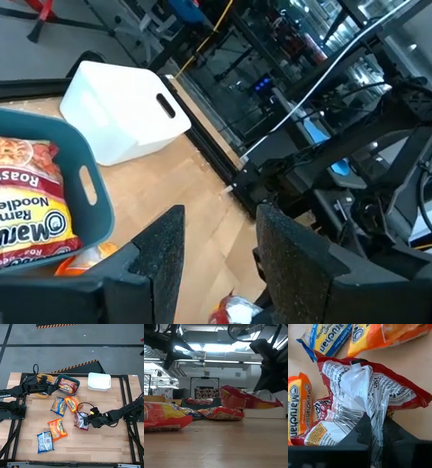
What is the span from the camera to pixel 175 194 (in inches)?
20.71

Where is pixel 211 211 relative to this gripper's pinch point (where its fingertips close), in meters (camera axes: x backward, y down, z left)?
(-0.477, 0.078, 0.011)

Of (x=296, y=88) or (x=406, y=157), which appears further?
(x=296, y=88)

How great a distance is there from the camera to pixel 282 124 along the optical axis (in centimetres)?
108.8

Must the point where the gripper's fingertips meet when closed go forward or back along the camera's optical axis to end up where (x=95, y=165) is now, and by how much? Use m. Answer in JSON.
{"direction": "forward", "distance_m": 0.195}

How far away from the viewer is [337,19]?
10.015 feet

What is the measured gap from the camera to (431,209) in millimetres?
2957

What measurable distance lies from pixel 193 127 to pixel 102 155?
33.5cm

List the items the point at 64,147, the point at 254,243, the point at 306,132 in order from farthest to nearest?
the point at 306,132 → the point at 254,243 → the point at 64,147

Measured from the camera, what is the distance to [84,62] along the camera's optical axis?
1.298 ft

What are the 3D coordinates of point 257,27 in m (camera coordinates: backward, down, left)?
(-3.245, -1.475, -0.451)

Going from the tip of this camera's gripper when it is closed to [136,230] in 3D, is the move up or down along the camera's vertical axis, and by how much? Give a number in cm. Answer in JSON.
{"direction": "down", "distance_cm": 7.6}

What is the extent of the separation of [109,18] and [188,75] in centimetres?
109.1

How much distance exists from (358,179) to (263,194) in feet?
2.354

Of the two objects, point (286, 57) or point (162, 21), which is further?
point (286, 57)

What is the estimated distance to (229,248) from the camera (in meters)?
0.554

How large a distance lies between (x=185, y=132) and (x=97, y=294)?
66.8cm

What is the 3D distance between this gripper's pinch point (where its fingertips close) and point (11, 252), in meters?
0.181

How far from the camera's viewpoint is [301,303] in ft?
0.237

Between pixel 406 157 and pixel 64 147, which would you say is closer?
pixel 64 147

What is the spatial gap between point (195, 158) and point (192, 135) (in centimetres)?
6.2

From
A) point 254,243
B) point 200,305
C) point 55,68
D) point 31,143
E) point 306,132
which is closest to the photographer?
point 31,143

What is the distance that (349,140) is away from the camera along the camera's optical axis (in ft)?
1.934

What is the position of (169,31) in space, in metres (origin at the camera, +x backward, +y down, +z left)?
(-2.624, -1.189, 0.425)

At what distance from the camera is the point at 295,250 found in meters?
0.075

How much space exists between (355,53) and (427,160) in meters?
0.763

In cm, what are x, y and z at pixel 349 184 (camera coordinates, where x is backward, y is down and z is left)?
(-114.1, 8.7, -50.2)
